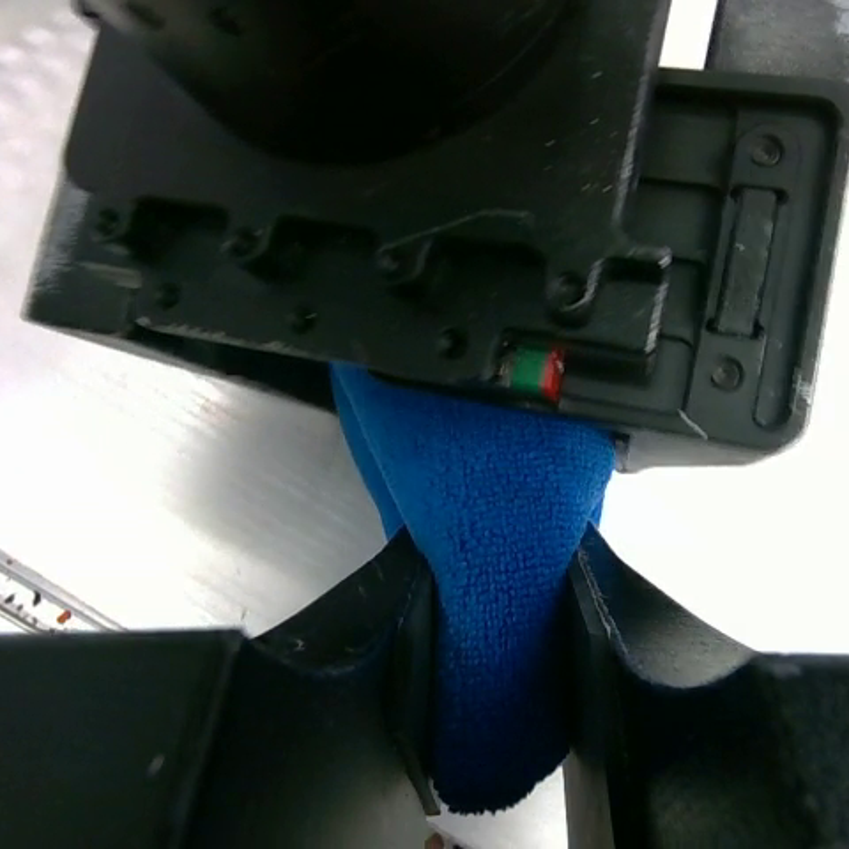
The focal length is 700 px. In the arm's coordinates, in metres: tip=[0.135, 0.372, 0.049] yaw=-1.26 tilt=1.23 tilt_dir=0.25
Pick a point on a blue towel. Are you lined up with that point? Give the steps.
Blue towel: pixel (492, 487)
Spot straight below the gripper: (502, 519)
Error right in the image ≈ -0.008 m
Error up in the image ≈ -0.005 m (measured in the arm's xy plane; from this camera angle, the point appears above the landing spot)
Image right, in the arm's axes = (cos(yaw), sin(yaw)) = (cos(-1.26), sin(-1.26)) = (0.306, -0.952)
Image up, in the arm's axes = (-sin(yaw), cos(yaw)) = (0.952, 0.306)
Move = error right × image right + error up × image up = -0.008 × (0.306, -0.952) + (-0.005) × (0.952, 0.306) = (-0.007, 0.006) m
New position = tip + move = (0.135, 0.372) + (-0.007, 0.006) = (0.128, 0.378) m
Distance to move = √((-0.007)² + 0.006²) = 0.009 m
Lined up (within 0.02 m)? 0.009 < 0.02, so yes
